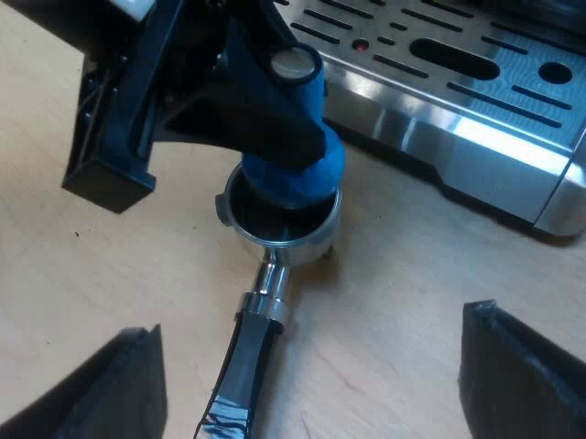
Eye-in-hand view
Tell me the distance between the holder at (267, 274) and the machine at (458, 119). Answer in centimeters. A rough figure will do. About 14 centimeters.
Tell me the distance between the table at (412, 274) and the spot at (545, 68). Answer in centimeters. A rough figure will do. About 15 centimeters.
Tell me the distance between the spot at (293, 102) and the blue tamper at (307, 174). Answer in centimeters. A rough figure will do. About 4 centimeters.
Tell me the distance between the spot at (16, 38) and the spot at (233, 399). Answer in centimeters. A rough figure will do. About 37 centimeters.
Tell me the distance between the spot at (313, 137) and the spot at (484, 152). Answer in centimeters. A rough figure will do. About 12 centimeters.
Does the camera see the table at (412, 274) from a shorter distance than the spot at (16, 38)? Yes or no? Yes.
